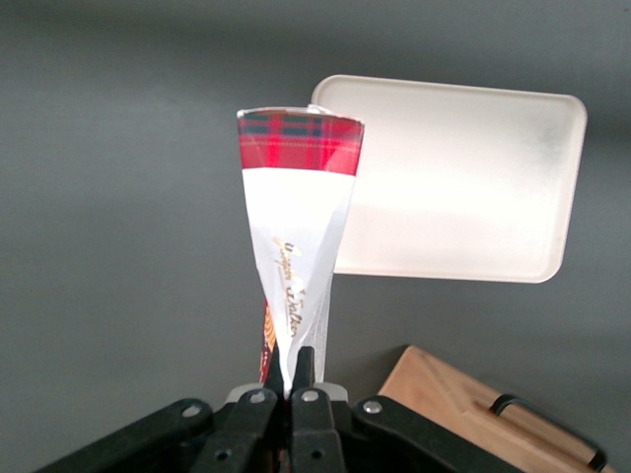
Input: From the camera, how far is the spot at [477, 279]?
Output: 0.562 m from the camera.
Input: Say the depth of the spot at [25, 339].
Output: Estimated at 0.546 m.
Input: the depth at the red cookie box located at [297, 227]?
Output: About 0.133 m from the camera.
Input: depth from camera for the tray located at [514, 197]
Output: Close to 0.543 m.
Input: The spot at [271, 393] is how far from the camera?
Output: Estimated at 0.119 m.
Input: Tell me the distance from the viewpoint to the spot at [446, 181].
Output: The spot at [446, 181] sits about 0.534 m away.
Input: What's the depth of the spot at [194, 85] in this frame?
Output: Close to 0.496 m.
